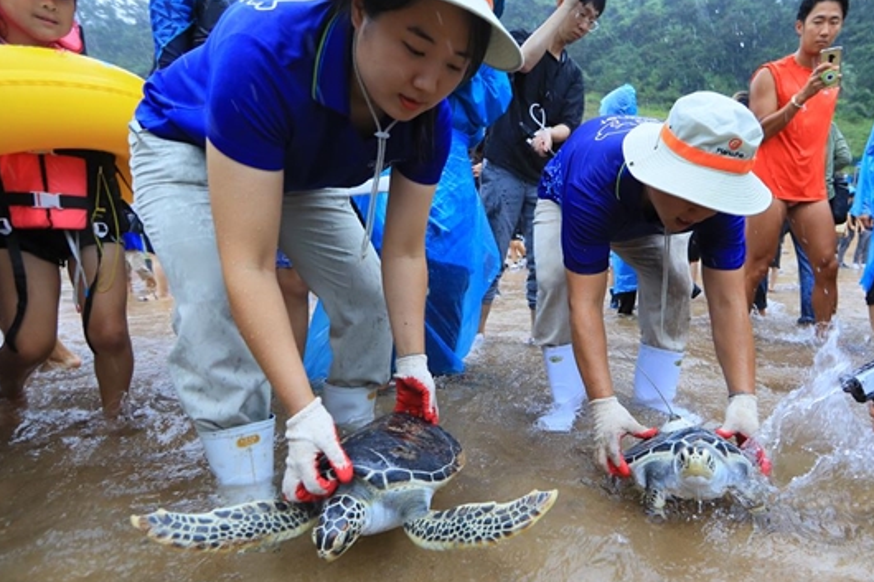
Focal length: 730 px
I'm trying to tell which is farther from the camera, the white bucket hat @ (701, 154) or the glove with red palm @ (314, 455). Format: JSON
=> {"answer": "white bucket hat"}
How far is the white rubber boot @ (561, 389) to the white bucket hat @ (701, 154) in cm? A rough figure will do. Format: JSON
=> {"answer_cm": 95}
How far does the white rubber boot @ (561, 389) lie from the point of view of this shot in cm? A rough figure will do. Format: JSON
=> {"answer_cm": 240}
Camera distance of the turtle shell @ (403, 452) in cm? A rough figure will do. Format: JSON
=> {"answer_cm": 156}
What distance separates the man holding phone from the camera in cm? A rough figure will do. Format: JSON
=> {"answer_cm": 330}
